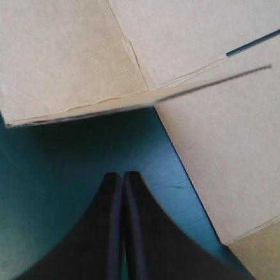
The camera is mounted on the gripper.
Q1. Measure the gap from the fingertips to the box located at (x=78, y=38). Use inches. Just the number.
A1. 4.9

